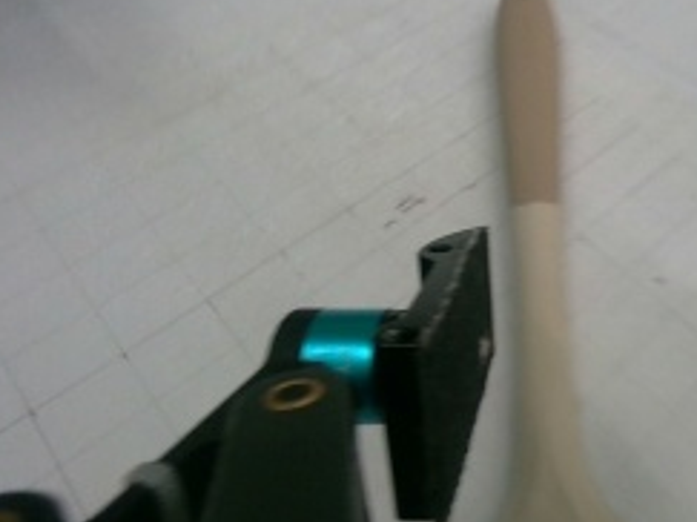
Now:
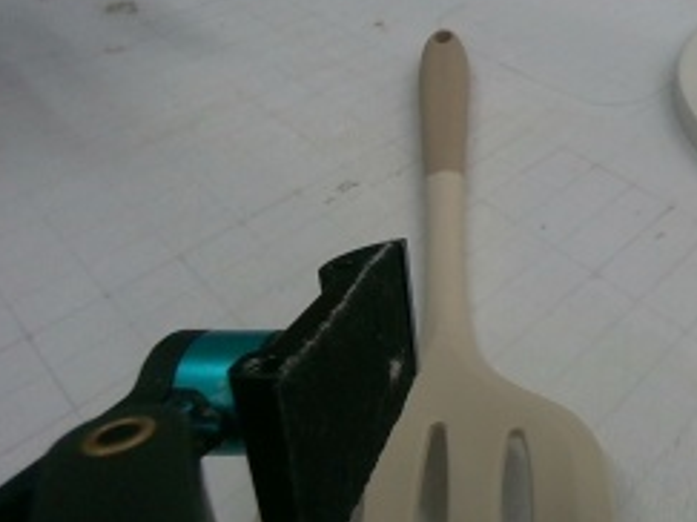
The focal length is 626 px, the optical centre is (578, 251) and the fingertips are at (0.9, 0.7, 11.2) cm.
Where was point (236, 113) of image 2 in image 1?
[268, 81]
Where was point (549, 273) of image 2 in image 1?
[670, 355]
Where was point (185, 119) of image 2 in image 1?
[206, 87]
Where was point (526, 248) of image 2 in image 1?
[639, 313]
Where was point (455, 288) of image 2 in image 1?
[555, 377]
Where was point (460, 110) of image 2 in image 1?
[551, 100]
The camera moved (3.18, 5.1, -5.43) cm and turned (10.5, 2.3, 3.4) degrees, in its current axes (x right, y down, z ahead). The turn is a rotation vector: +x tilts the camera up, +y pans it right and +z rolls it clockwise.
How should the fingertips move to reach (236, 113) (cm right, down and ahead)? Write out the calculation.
Same point in image 1: (268, 81)
Lens distortion: small
Without the rotation = (268, 81) rotated by (-10.5, -2.3, -3.4) degrees = (240, 216)
Shift in y = 216 - 113 = 103 px
Pixels from centre = 216 - 251 = -35 px
Depth = (focal length × move down - pixels from centre × move ahead) / shift = (626 × 5.1 - (-35) × (-5.43)) / 103 = (3192.6 - 190.05) / 103 = 3002.55 / 103 = 29.2 cm
Right of the camera = (x - centre x) × depth / focal length = (236 - 578) × 29.2 / 626 = -16.0 cm
Down from the camera = (y - centre y) × depth / focal length = (113 - 251) × 29.2 / 626 = -6.4 cm
From the fingertips = (right, down, depth) - fingertips = (-16.0, -6.4, 29.2) - (0.9, 0.7, 11.2) = (-16.9, -7.1, 18.0) cm
Is that point where the fingertips would close? no
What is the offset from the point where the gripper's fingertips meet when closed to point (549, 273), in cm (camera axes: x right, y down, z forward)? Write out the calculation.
Same point in image 1: (670, 355)
Lens distortion: small
Without the rotation = (670, 355) rotated by (-10.5, -2.3, -3.4) degrees = (658, 472)
Shift in y = 472 - 273 = 199 px
Pixels from centre = 472 - 251 = 221 px
Depth = (focal length × move down - pixels from centre × move ahead) / shift = (626 × 5.1 - 221 × (-5.43)) / 199 = (3192.6 - (-1200.03)) / 199 = 4392.63 / 199 = 22.1 cm
Right of the camera = (x - centre x) × depth / focal length = (549 - 578) × 22.1 / 626 = -1.0 cm
Down from the camera = (y - centre y) × depth / focal length = (273 - 251) × 22.1 / 626 = 0.8 cm
From the fingertips = (right, down, depth) - fingertips = (-1.0, 0.8, 22.1) - (0.9, 0.7, 11.2) = (-1.9, 0.1, 10.9) cm
Is that point where the fingertips would close? no
